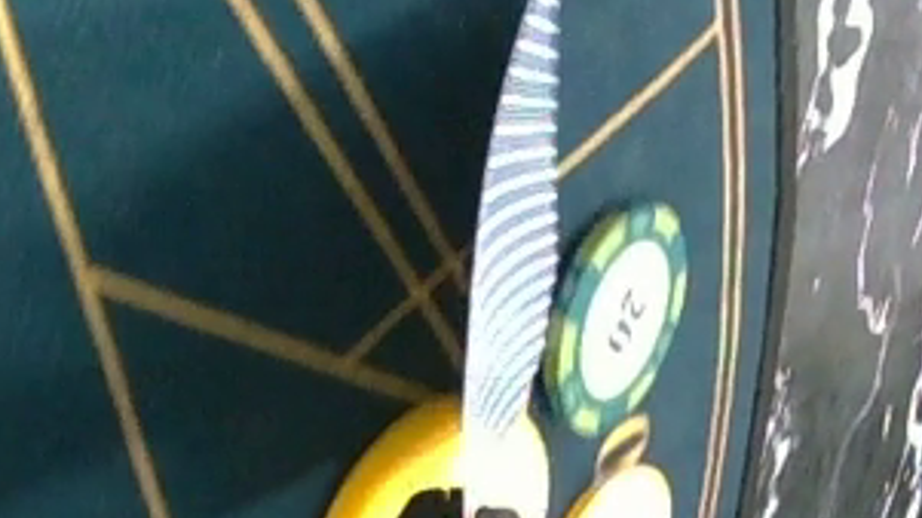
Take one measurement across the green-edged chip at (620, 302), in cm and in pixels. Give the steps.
Actual span ~ 4.0 cm
Endpoints: (578, 430), (653, 203)
Apparent span = sqrt((653 - 578)**2 + (430 - 203)**2) = 239 px
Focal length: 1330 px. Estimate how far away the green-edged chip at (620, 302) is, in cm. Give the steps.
Depth = focal length * actual span / apparent span = 1330 * 4.0 / 239 = 22.3 cm
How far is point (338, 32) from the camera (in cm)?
15.9
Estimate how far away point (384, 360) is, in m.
0.186
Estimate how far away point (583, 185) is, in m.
0.209
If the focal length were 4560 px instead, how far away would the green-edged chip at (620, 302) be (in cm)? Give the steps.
Depth = focal length * actual span / apparent span = 4560 * 4.0 / 239 = 76.3 cm
